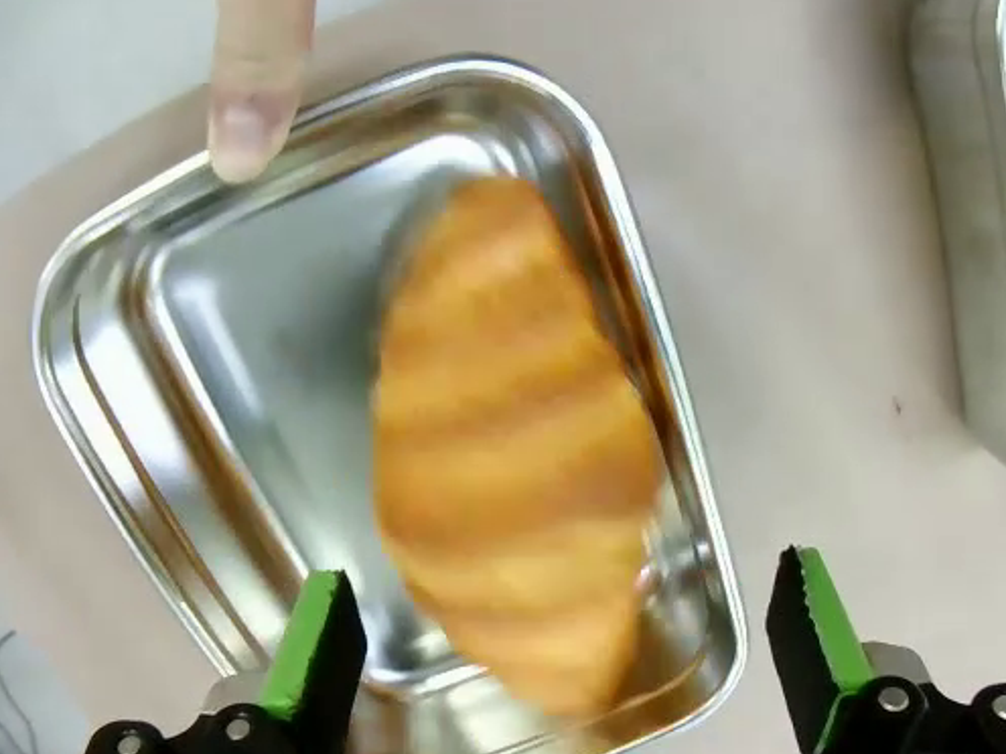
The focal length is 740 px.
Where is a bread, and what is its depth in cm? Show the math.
Position in the image: (506, 444)
Endpoints: (375, 452), (660, 446)
Apparent size = sqrt((660 - 375)^2 + (452 - 446)^2) = 285 px
Real size: about 6.4 cm
Depth = focal length * real size / apparent size = 740 * 6.4 / 285 = 16.6 cm
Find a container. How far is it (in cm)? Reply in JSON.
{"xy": [126, 347], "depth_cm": 17.3}
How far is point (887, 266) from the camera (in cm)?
21.4
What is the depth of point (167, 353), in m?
0.184
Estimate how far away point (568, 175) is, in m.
0.175
